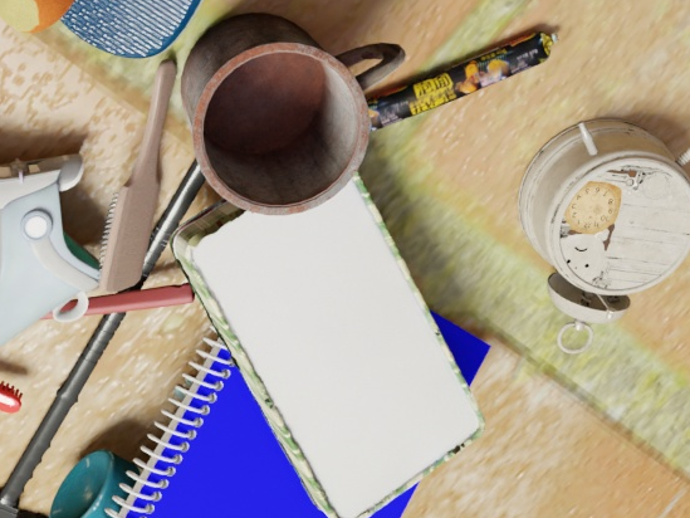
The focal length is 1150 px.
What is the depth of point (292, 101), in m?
0.576
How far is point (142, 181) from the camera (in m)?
0.657
